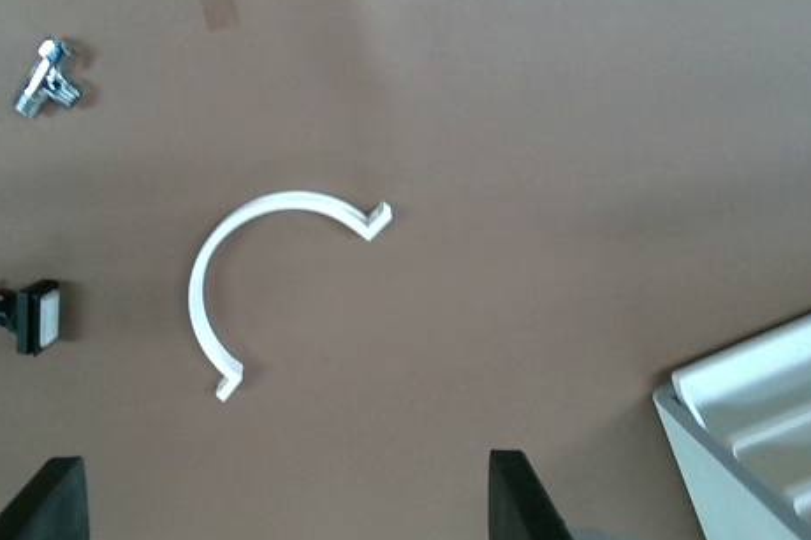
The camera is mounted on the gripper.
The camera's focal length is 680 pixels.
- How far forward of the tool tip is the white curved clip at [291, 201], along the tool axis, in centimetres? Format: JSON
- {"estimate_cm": 34.6}
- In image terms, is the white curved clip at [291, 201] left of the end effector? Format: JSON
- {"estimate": true}
